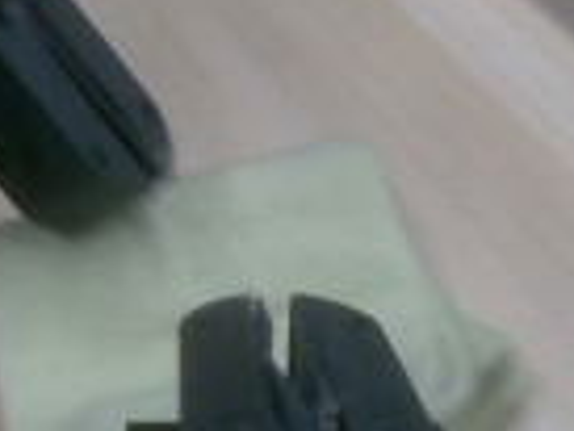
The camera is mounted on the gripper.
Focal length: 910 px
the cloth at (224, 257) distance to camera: 199mm
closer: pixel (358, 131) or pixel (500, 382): pixel (500, 382)
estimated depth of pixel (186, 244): 201mm
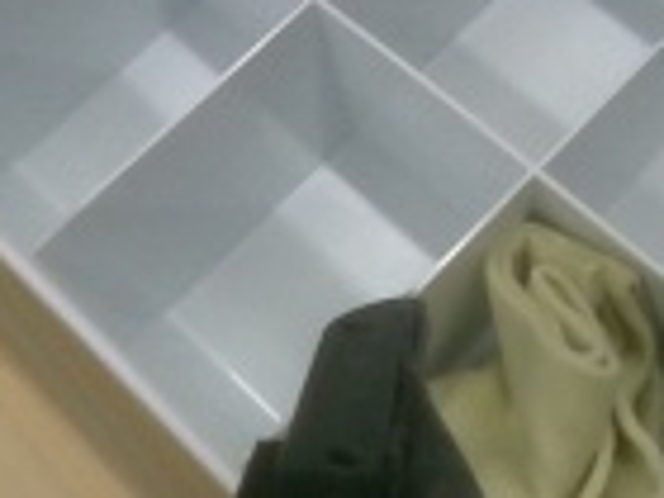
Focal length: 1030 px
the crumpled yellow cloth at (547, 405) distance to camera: 172mm
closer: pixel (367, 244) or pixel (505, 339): pixel (505, 339)
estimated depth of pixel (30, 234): 273mm
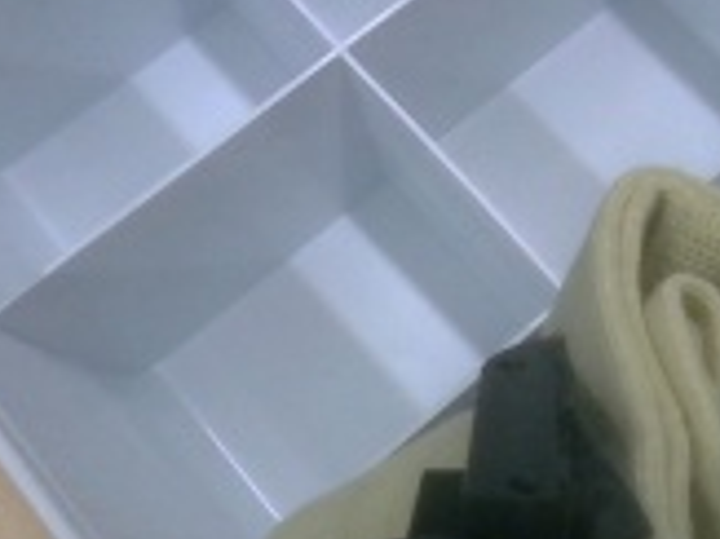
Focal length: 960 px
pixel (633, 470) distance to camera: 80mm
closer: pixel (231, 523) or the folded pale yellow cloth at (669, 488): the folded pale yellow cloth at (669, 488)
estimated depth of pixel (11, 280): 214mm
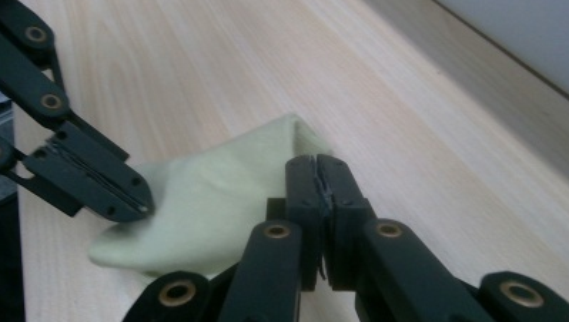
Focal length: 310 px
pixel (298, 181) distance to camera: 79mm
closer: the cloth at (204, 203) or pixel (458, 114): the cloth at (204, 203)
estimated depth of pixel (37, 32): 102mm
